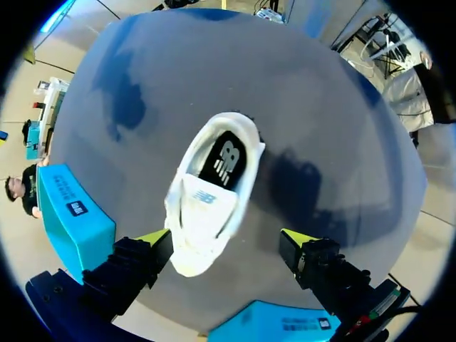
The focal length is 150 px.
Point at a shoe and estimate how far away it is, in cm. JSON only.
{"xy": [213, 192], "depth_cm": 16.3}
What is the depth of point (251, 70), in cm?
23.5
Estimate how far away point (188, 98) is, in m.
0.25
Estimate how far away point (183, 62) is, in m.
0.24
